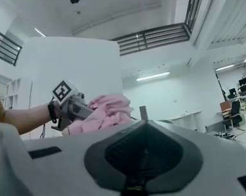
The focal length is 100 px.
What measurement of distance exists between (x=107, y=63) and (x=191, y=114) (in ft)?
10.156

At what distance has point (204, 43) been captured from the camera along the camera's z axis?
1578mm

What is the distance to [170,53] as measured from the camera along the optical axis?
7.968 ft

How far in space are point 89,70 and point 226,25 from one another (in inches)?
127.72

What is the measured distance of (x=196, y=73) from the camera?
3.000m

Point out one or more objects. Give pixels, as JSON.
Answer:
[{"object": "garment", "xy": [104, 106]}]

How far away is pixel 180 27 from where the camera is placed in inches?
93.05

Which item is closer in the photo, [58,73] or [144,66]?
[58,73]

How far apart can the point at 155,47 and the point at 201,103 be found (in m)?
2.658

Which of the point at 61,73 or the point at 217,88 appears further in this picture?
the point at 217,88

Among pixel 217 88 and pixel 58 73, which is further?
pixel 217 88

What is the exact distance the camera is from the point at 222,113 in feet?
7.752

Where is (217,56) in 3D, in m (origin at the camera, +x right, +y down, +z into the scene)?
(3.994, -1.584, 2.619)

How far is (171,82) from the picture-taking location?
3.319 metres

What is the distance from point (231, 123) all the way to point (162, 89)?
2610mm

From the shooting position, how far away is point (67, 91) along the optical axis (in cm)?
31.1

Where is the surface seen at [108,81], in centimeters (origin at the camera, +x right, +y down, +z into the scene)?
(-15.9, -17.6, 108.9)

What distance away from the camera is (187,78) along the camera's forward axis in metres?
3.112
